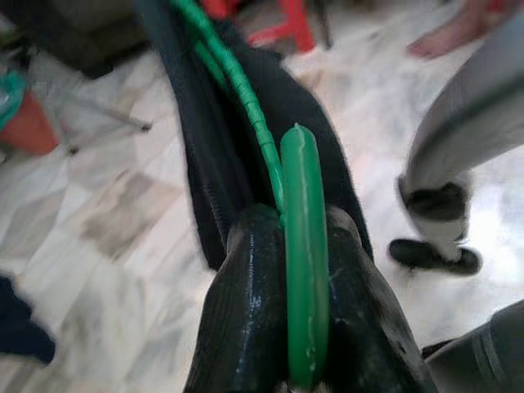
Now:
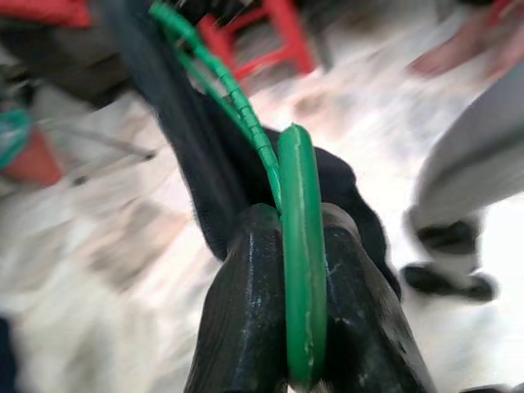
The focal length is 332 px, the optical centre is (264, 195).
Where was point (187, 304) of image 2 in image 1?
[178, 273]
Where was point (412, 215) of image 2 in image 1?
[403, 180]
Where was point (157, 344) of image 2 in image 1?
[148, 310]
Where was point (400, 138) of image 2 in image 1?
[396, 118]
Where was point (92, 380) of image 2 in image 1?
[83, 342]
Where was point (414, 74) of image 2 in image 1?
[412, 56]
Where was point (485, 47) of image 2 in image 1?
[484, 31]
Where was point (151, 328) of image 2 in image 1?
[143, 295]
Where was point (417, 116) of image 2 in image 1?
[414, 97]
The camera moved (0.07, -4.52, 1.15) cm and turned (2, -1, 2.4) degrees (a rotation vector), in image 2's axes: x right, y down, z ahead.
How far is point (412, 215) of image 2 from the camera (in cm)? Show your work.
In image 1: (403, 180)
Lens distortion: small
With the camera's turn undone = (403, 180) rotated by (-2, 1, -2.4) degrees = (409, 186)
Disparity in y = 186 - 215 = -29 px
Pixels from centre = 186 - 195 = -9 px
Depth = (focal length * move down - pixels from centre * move ahead) / disparity = (332 * (-4.52) - (-9) * 1.15) / (-29) = (-1500.64 - (-10.35)) / (-29) = -1490.29 / (-29) = 51.4 cm
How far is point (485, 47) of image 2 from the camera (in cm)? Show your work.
In image 1: (484, 31)
Lens distortion: small
With the camera's turn undone = (484, 31) rotated by (-2, 1, -2.4) degrees = (482, 34)
Disparity in y = 34 - 47 = -13 px
Pixels from centre = 34 - 195 = -161 px
Depth = (focal length * move down - pixels from centre * move ahead) / disparity = (332 * (-4.52) - (-161) * 1.15) / (-13) = (-1500.64 - (-185.15)) / (-13) = -1315.49 / (-13) = 101.2 cm
